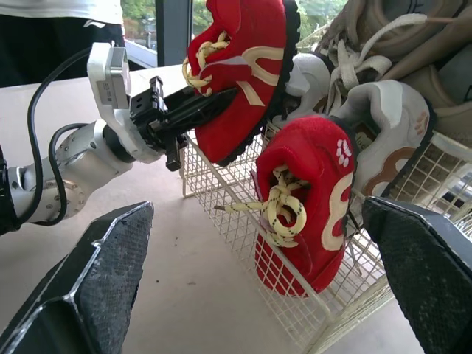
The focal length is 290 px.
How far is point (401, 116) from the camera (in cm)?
18.2
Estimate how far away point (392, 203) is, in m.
0.087
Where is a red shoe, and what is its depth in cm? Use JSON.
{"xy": [245, 51], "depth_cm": 21.1}
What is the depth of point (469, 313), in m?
0.058
